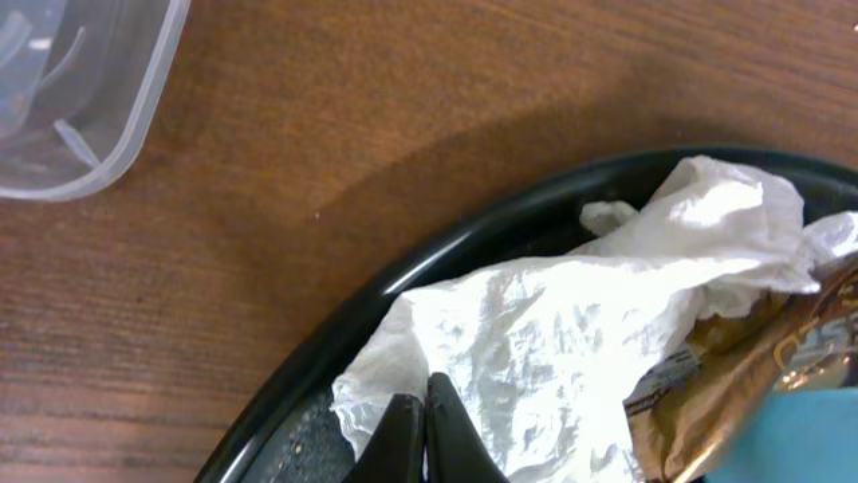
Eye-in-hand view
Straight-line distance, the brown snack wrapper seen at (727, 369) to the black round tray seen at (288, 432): 114 mm.
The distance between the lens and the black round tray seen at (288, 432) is 115 mm.
